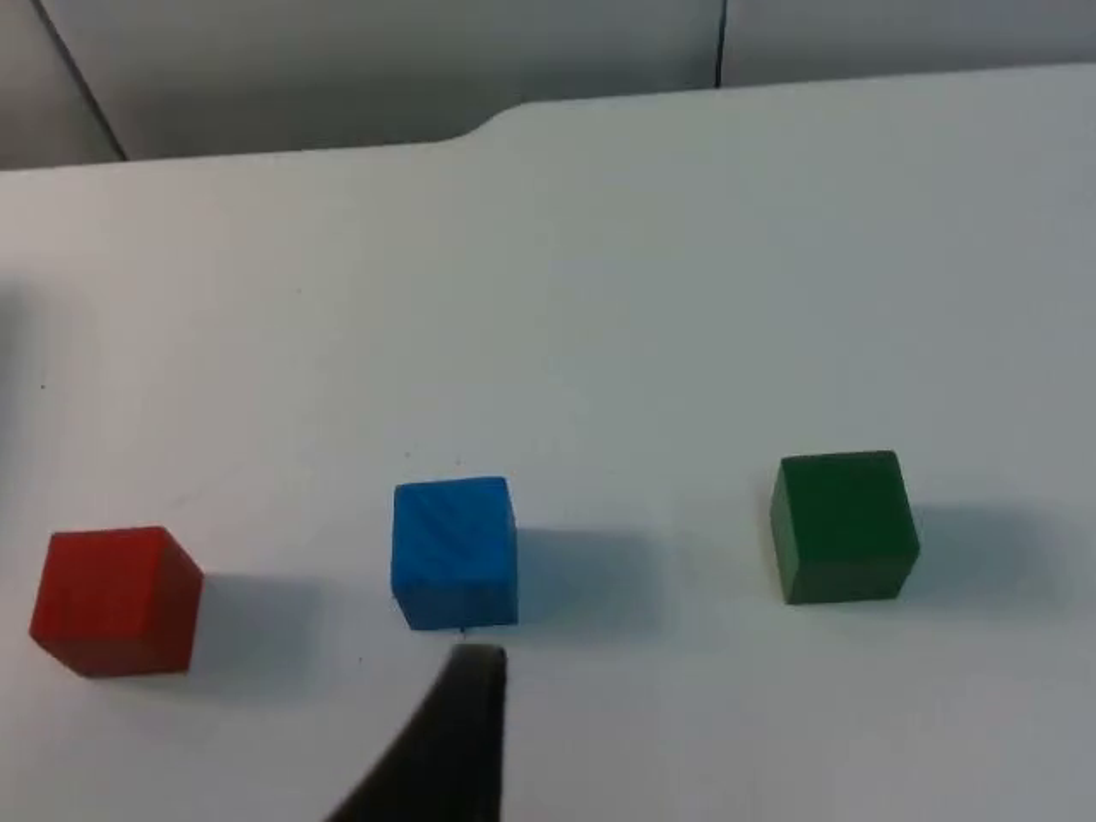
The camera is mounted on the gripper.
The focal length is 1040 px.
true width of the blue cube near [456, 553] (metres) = 0.051
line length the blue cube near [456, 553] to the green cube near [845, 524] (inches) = 6.3
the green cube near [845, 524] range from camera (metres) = 0.428
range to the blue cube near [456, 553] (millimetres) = 433
